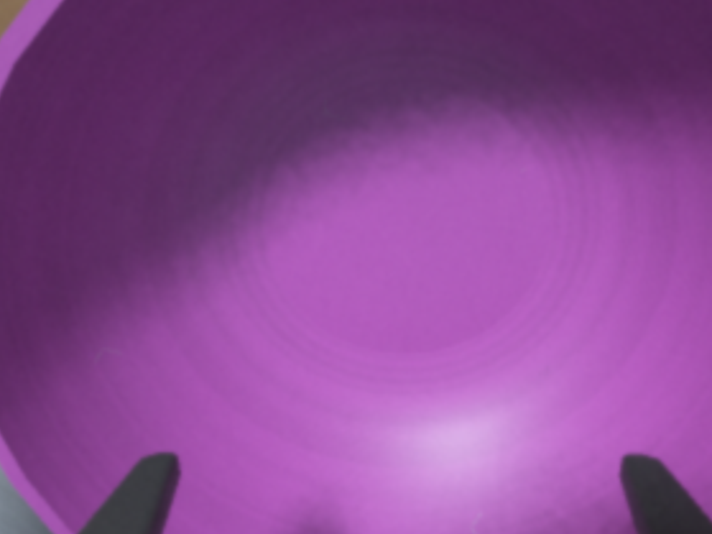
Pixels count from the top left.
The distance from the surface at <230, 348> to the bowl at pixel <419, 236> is 46 mm.
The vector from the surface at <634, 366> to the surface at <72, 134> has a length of 116 mm.
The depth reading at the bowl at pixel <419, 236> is 191 mm.
